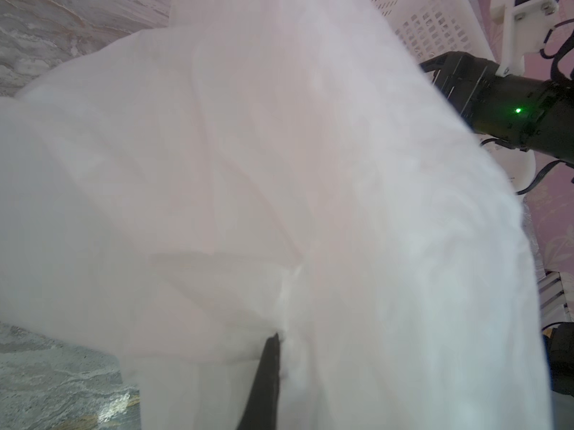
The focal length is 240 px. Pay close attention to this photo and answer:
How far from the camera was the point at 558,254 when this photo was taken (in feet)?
1.98

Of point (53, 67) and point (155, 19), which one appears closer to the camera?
point (53, 67)

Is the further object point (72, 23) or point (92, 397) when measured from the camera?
point (72, 23)

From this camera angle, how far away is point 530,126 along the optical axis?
0.23 metres

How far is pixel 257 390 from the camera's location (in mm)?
66

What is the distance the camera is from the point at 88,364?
20.7 cm

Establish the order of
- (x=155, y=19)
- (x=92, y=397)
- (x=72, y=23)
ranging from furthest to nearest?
(x=155, y=19)
(x=72, y=23)
(x=92, y=397)

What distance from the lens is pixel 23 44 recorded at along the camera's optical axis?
0.21m

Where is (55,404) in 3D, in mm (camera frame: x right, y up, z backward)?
(-191, -146, -195)

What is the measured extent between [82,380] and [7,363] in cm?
5.4

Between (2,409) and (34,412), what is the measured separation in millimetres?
21

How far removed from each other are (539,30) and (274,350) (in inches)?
14.39

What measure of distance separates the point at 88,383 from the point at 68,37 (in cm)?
30.2

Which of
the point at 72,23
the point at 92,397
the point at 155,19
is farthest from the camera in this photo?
the point at 155,19

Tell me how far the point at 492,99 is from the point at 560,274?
0.63m

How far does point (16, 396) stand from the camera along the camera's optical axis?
186 mm

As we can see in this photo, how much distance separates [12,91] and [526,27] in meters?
0.48

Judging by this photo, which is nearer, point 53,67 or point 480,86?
point 53,67

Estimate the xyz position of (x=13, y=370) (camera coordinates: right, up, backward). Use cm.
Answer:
(-21.7, -11.5, -18.7)

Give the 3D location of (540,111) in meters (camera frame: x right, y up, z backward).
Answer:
(0.232, 0.088, -0.226)

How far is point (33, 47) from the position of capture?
21.5cm

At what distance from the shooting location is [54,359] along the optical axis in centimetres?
19.8

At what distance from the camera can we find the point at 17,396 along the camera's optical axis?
186mm
